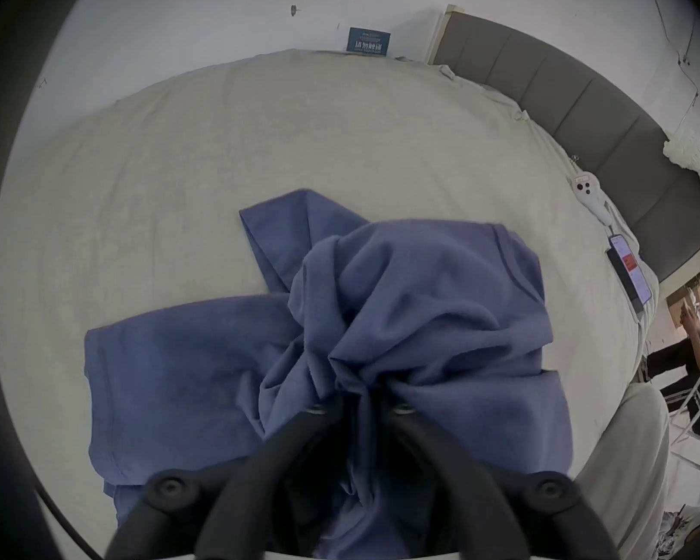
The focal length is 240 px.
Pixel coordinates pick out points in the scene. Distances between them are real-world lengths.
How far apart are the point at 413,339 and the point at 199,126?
37.0 centimetres

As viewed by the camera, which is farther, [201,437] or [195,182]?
[195,182]

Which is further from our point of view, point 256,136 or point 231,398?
point 256,136

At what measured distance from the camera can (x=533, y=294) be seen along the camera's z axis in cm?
13.0

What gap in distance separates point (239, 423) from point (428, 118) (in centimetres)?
46.6

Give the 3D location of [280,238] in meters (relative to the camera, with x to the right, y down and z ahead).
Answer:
(-0.053, -0.032, 0.180)

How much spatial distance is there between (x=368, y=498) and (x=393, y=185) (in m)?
0.252

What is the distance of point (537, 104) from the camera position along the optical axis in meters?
0.437

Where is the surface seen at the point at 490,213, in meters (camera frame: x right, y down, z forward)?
(0.162, -0.078, 0.245)

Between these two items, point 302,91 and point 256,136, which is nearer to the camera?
point 256,136

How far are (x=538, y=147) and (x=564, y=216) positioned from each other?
24.0 centimetres

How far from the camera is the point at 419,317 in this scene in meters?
0.094

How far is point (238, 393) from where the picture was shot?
134mm

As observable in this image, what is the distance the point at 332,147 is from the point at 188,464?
316 millimetres

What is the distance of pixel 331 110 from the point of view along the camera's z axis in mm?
303

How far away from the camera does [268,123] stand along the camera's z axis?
0.265m

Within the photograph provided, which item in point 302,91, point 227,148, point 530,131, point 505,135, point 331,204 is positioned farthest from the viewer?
point 530,131

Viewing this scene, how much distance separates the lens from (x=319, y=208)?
19.2 centimetres

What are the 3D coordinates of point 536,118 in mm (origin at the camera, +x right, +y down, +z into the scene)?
(527, -474, 458)

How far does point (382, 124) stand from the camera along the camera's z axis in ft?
0.979

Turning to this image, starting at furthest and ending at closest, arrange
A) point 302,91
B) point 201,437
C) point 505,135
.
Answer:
point 505,135
point 302,91
point 201,437

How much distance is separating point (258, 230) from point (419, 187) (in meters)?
0.168

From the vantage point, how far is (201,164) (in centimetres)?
21.3
